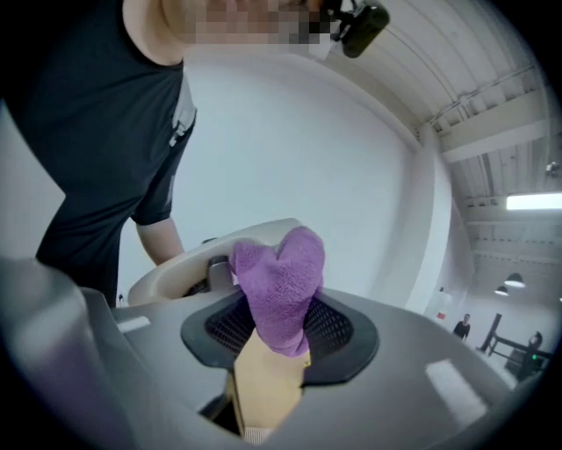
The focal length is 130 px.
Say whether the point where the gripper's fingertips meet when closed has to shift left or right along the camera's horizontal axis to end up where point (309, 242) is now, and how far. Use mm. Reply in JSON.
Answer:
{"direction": "right", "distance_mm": 27}

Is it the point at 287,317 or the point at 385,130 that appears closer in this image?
the point at 287,317

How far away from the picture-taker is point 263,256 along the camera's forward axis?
8.5 cm

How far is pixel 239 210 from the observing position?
2.309ft

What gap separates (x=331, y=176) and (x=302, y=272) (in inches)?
33.66

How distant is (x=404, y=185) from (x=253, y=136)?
1.337 meters

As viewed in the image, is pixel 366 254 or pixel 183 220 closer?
pixel 183 220

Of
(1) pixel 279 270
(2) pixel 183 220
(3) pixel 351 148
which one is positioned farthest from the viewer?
(3) pixel 351 148

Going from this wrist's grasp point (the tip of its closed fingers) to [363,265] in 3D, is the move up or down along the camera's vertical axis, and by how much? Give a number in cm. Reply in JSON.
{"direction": "down", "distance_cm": 28.0}

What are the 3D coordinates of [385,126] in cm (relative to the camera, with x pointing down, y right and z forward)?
(-92.5, 101.5, 93.4)

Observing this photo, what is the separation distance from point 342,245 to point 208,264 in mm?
858

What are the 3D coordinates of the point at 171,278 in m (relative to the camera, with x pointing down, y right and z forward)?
(0.053, -0.102, 0.097)

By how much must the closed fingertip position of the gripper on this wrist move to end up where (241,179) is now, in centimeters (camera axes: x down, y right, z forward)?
(-28.1, -21.6, 59.9)

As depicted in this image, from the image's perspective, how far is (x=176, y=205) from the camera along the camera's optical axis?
638 millimetres

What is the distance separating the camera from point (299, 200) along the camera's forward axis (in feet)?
2.522

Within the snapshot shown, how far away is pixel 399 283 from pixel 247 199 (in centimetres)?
125.1

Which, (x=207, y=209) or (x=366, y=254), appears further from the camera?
(x=366, y=254)

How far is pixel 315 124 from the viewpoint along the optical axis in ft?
2.602

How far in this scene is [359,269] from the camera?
0.855 meters

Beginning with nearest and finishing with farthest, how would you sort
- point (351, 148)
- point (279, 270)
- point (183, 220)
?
1. point (279, 270)
2. point (183, 220)
3. point (351, 148)

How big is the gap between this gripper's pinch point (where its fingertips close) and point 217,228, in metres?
0.670

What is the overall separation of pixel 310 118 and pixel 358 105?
60.1cm

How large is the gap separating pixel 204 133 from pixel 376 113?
1.455m

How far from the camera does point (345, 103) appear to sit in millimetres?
854

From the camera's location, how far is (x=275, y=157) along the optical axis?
740mm

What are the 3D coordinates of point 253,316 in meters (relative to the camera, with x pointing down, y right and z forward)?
(0.072, -0.022, 0.086)

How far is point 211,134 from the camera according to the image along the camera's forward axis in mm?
669
